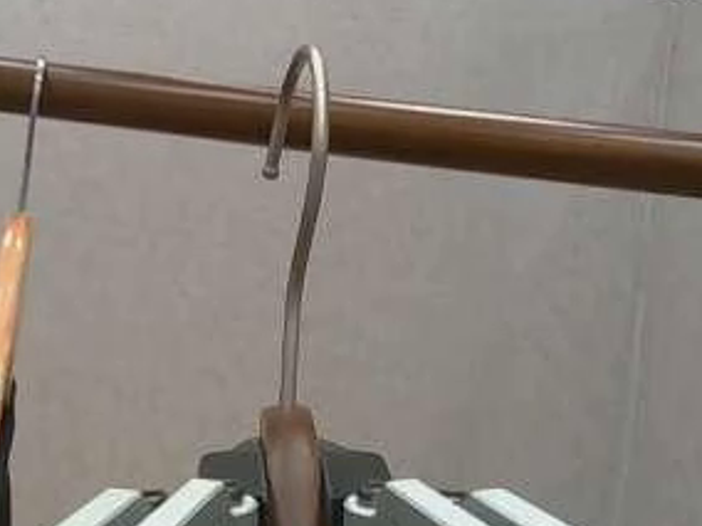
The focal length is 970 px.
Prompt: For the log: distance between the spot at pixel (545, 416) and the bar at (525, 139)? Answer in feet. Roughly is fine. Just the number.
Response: 6

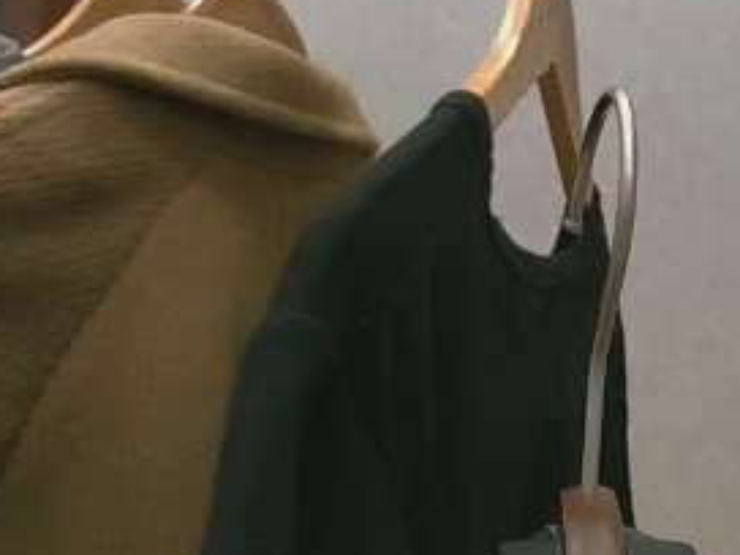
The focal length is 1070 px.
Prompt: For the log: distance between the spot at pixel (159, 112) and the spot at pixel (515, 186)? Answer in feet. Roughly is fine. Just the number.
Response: 5

